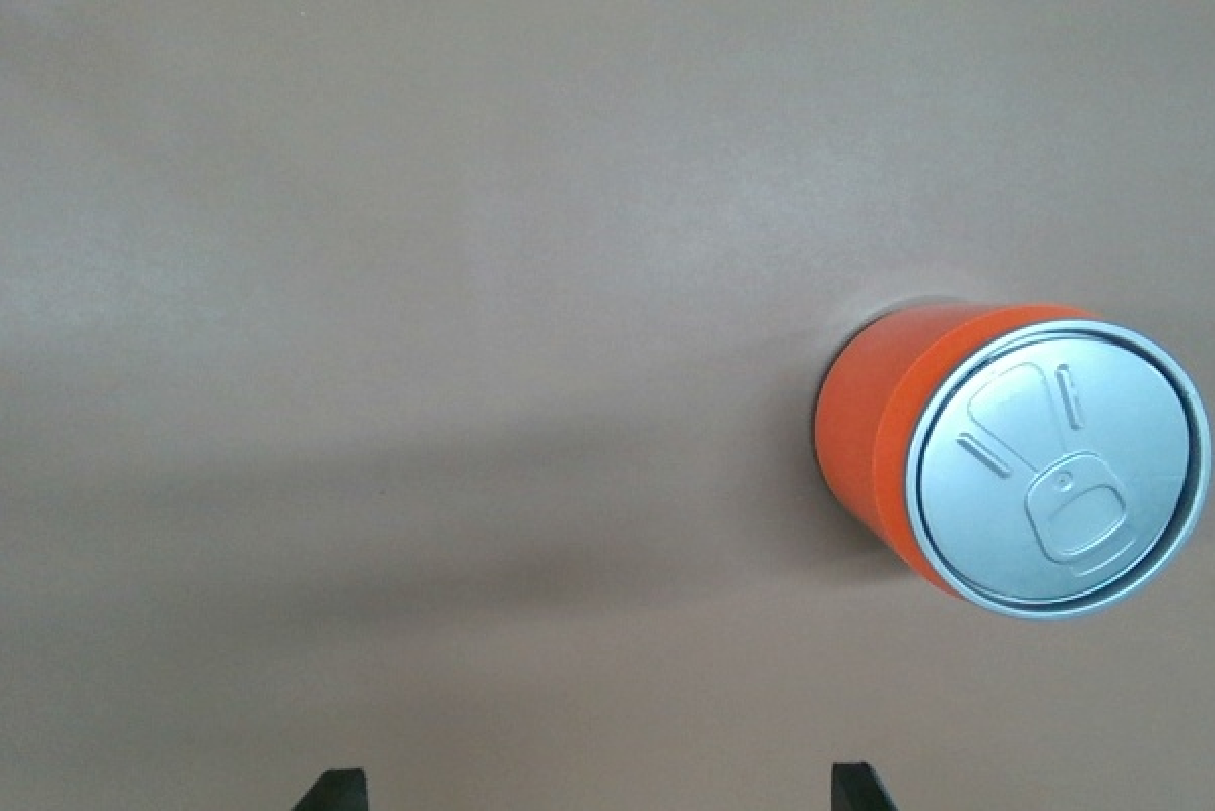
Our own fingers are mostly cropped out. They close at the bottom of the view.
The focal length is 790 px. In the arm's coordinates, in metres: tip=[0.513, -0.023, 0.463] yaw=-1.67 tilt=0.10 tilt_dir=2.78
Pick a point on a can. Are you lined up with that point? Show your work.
Can: pixel (1020, 446)
Where the gripper would land: (649, 438)
Offset right in the image ≈ 0.203 m
Offset up in the image ≈ 0.026 m
Image right, in the arm's axes = (cos(yaw), sin(yaw)) = (cos(-1.67), sin(-1.67)) = (-0.099, -0.995)
Image up, in the arm's axes = (-sin(yaw), cos(yaw)) = (0.995, -0.099)
Move = offset right × image right + offset up × image up = 0.203 × (-0.099, -0.995) + 0.026 × (0.995, -0.099) = (0.006, -0.205) m
Goal = tip + move = (0.513, -0.023) + (0.006, -0.205) = (0.519, -0.228) m
Distance to move = √(0.006² + (-0.205)²) = 0.205 m
Lined up (within 0.02 m)? 0.205 ≥ 0.02, so no
